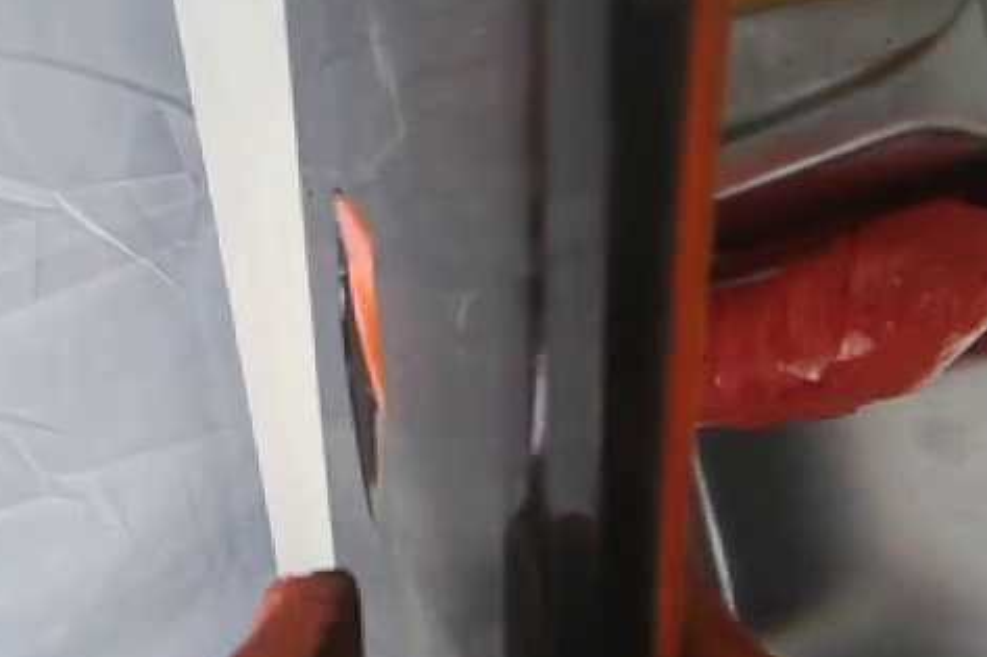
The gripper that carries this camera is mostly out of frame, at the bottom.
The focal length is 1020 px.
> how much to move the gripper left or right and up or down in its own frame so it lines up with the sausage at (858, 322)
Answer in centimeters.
Right 5.8 cm; up 2.2 cm.
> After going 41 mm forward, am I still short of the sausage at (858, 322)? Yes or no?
Yes.
